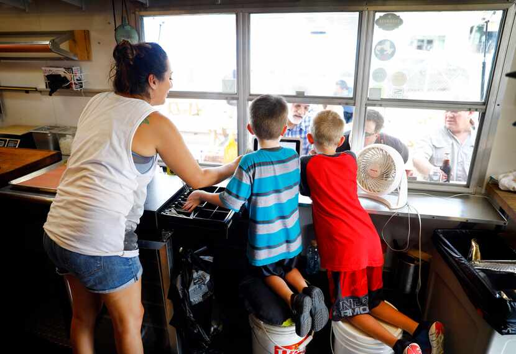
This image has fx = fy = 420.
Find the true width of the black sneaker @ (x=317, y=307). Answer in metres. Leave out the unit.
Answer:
0.07
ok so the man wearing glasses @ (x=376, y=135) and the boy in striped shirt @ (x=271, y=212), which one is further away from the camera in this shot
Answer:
man wearing glasses
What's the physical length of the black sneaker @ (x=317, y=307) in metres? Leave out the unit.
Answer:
0.19
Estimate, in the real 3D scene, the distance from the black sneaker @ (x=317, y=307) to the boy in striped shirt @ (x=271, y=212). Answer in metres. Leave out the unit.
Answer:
0.46
